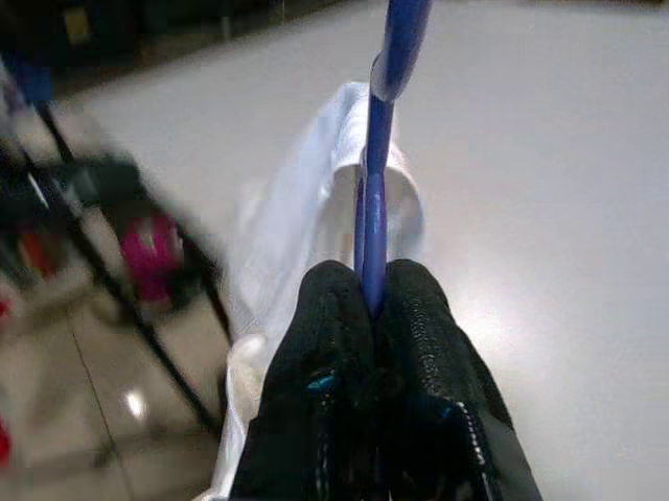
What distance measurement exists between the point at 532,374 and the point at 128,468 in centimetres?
97.6

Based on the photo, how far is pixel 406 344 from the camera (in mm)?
67

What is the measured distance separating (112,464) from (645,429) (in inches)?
41.04

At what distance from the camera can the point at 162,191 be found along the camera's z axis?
39.8 centimetres

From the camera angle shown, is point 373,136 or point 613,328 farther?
point 613,328

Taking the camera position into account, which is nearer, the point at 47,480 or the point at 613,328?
the point at 613,328

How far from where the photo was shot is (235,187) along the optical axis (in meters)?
0.383

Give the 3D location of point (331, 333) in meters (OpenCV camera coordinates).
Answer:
(0.000, 0.013, 0.067)

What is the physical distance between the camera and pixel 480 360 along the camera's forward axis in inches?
2.62

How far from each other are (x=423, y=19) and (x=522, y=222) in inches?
10.34

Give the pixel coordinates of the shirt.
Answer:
[304, 199]

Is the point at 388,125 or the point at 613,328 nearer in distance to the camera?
the point at 388,125

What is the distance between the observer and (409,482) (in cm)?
6.1

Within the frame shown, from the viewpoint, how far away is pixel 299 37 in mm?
828

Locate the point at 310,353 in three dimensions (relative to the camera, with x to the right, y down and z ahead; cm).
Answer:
(-0.3, 1.6, 6.5)

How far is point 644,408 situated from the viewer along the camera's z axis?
0.638 ft

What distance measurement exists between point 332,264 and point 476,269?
0.697 feet

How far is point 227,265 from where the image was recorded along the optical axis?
31.4 centimetres
